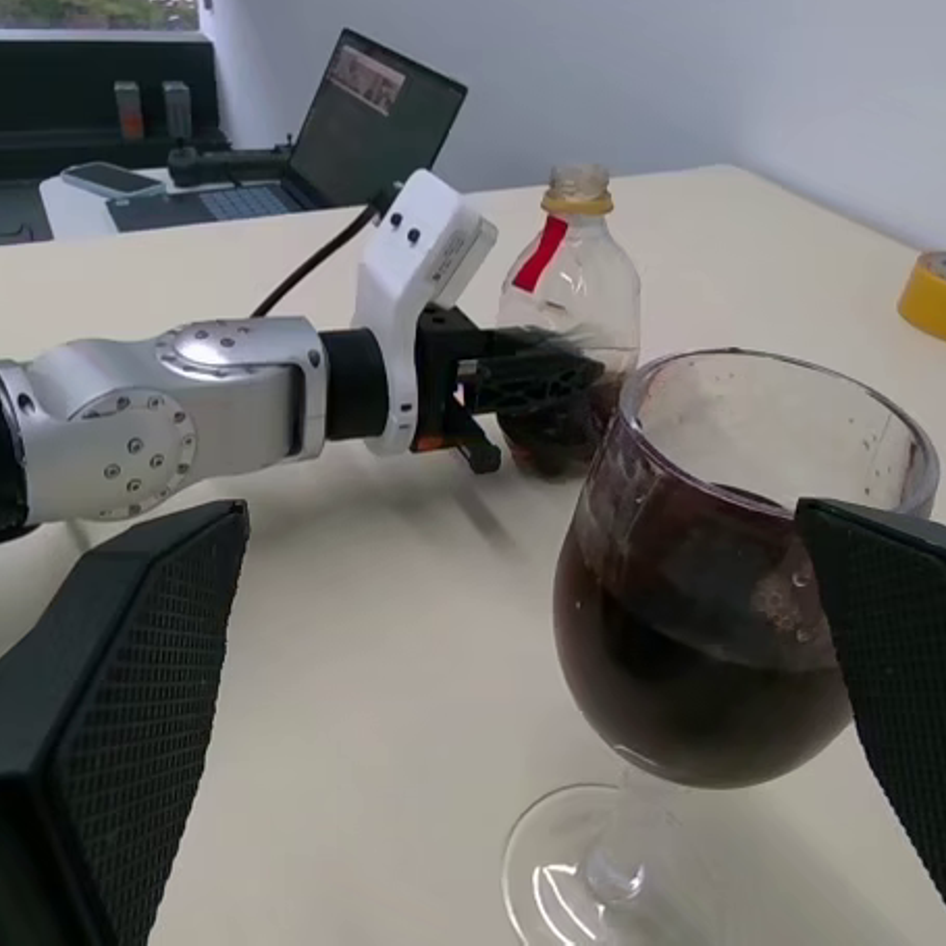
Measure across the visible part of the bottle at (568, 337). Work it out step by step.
Real size ≈ 14.3 cm
Endpoints: (566, 475), (572, 167)
Apparent size = sqrt((572 - 566)^2 + (475 - 167)^2) = 308 px
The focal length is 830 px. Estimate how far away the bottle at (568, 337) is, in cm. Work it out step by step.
Depth = focal length * real size / apparent size = 830 * 14.3 / 308 = 38.5 cm
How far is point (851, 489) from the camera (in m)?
0.173
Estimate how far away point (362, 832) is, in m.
0.258
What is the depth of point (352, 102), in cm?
90.0
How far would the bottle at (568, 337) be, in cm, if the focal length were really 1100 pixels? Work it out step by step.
Depth = focal length * real size / apparent size = 1100 * 14.3 / 308 = 51.1 cm
